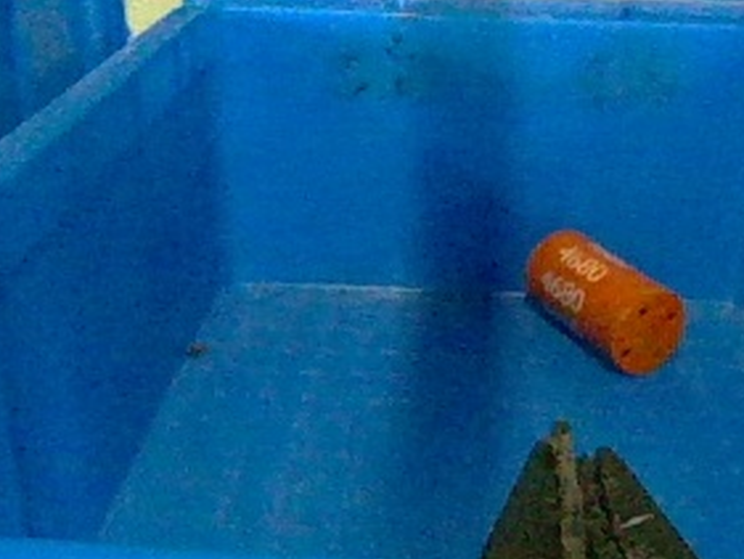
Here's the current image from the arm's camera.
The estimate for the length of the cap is three inches.
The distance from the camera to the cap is twenty inches.
